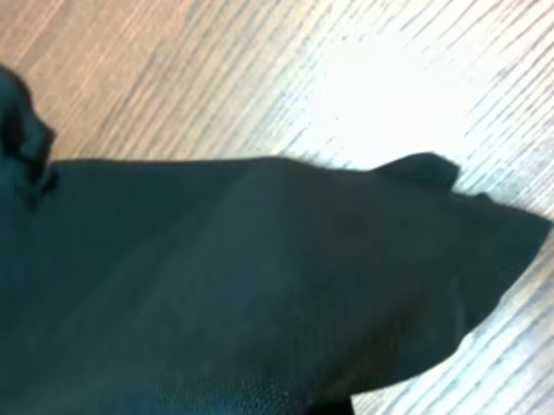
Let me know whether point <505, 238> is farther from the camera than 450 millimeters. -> No
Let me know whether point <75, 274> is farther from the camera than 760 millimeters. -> No
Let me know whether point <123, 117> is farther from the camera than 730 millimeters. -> No
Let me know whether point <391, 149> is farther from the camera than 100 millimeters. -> Yes
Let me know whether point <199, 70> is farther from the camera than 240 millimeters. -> Yes
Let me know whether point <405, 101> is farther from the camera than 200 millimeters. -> Yes
